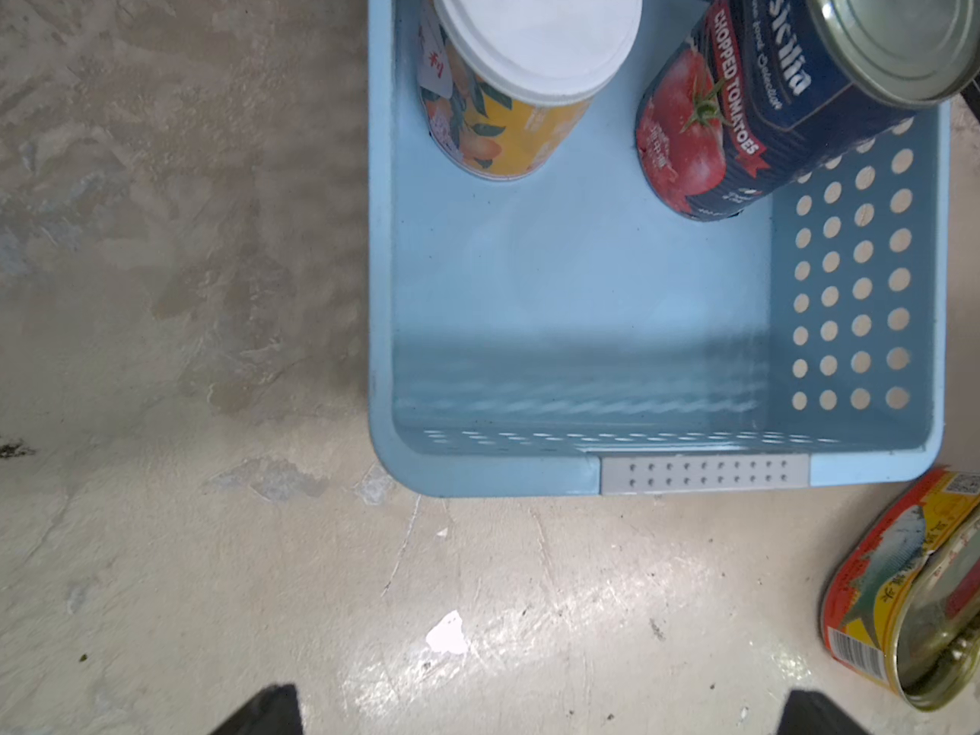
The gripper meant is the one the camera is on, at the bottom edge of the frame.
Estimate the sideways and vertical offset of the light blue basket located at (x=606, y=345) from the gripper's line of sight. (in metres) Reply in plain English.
I'd say 0.025 metres to the right and 0.012 metres up.
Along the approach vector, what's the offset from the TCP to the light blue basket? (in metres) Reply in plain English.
Roughly 0.168 metres.
